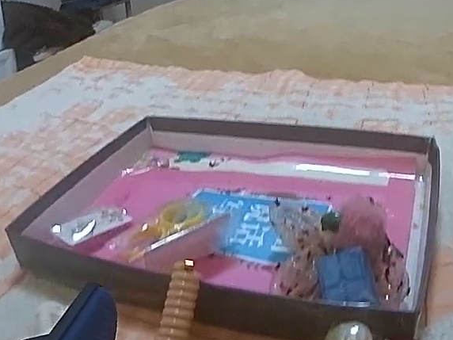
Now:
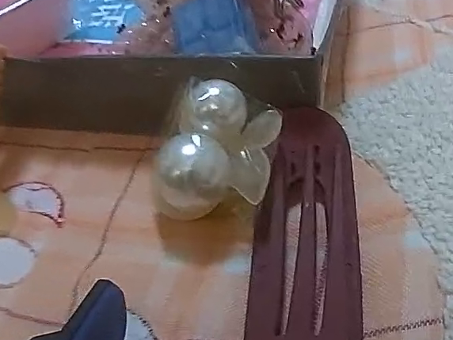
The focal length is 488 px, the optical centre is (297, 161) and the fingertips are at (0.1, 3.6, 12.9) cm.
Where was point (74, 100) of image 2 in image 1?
[246, 315]
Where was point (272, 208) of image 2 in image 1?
out of view
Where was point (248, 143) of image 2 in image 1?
out of view
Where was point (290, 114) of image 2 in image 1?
out of view
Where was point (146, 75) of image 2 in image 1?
[303, 312]
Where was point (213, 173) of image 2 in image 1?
out of view
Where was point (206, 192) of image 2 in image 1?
out of view
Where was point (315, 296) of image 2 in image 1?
out of view
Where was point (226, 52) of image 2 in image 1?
[359, 302]
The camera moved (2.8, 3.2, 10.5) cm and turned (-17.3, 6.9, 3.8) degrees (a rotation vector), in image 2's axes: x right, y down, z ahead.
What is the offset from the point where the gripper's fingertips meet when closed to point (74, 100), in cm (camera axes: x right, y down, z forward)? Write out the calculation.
Same point in image 1: (246, 315)
Lens distortion: too large to triangulate
Estimated depth ≈ 18.0 cm
Right of the camera ≈ -8.9 cm
Down from the camera ≈ -2.4 cm
Offset = (right, down, depth) − fingertips = (-8.9, -2.4, 18.0) − (0.1, 3.6, 12.9) = (-9.0, -6.0, 5.1) cm
Would the fingertips close on that exact spot? no
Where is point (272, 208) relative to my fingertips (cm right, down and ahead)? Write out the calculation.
Same point in image 1: out of view, so can't triangulate
Estimated depth ≈ 14.7 cm
Right of the camera = (x − centre x) × depth / focal length = (272 − 297) × 14.7 / 488 = -0.8 cm
Down from the camera = (y − centre y) × depth / focal length = (208 − 161) × 14.7 / 488 = 1.4 cm
Offset = (right, down, depth) − fingertips = (-0.8, 1.4, 14.7) − (0.1, 3.6, 12.9) = (-0.9, -2.2, 1.8) cm
Would the fingertips close on that exact spot? no
